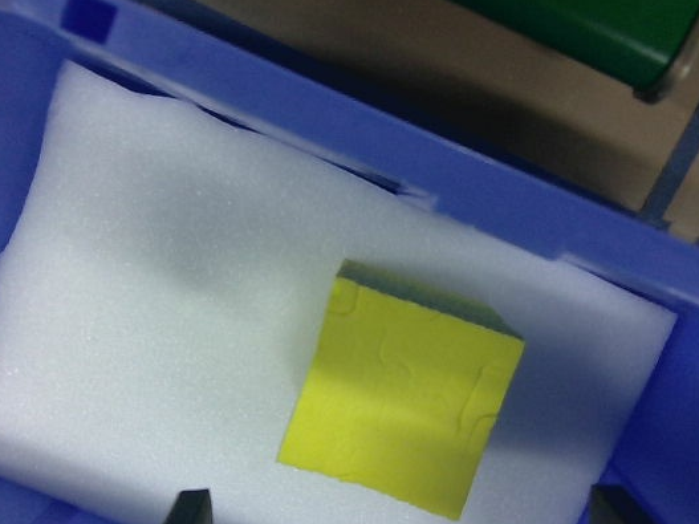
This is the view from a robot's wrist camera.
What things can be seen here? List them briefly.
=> Yellow block, white foam sheet, blue bin, part of a green object, dark gripper tips
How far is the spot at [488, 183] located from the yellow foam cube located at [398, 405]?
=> About 8.5 cm
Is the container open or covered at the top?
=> It is open at the top.
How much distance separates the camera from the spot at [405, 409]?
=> About 19.0 cm
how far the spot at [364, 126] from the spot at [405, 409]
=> About 9.5 cm
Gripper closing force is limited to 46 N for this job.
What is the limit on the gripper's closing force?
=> The closing force is limited to 46 N.
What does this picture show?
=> A yellow block rests on a white foam sheet inside a blue bin, with part of a shiny green object beyond the rim and dark gripper tips at the bottom edge.
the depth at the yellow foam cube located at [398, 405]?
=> About 19.0 cm
